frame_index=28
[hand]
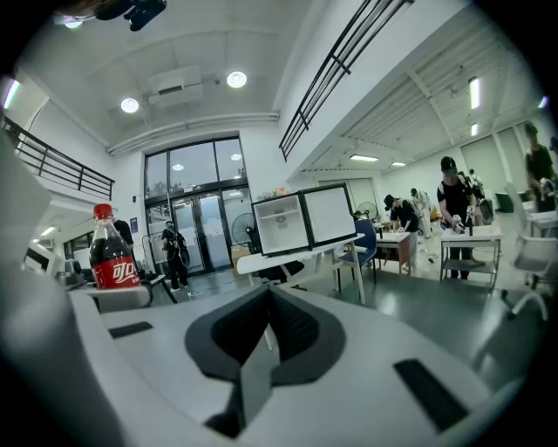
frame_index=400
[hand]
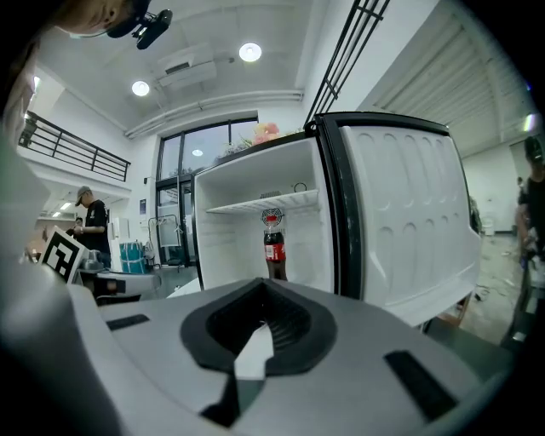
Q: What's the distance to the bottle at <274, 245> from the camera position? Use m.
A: 0.4m
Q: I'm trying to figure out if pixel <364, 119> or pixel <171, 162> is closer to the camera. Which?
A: pixel <364, 119>
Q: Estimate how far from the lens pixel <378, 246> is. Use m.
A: 0.2m
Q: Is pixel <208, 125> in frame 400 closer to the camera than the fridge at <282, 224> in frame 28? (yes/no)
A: no
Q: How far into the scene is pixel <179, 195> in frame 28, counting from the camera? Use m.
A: 3.6m
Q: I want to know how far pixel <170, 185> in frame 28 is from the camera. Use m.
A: 3.6m
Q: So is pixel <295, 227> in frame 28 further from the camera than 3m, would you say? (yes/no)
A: no
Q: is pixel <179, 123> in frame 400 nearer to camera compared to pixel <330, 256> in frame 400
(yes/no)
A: no
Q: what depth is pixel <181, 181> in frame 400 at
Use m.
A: 3.4m
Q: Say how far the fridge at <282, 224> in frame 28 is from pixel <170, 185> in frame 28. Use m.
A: 4.4m
